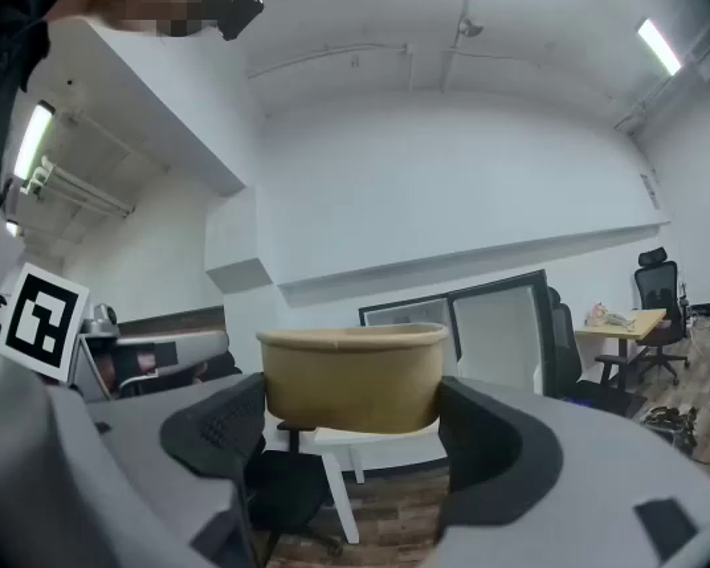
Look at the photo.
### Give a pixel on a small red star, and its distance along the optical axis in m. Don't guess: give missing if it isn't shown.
missing

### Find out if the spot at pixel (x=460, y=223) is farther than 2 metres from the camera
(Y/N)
N

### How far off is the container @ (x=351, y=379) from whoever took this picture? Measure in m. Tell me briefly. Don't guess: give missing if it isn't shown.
Roughly 0.07 metres.

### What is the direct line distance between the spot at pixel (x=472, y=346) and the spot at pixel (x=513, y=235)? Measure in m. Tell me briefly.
0.98 metres

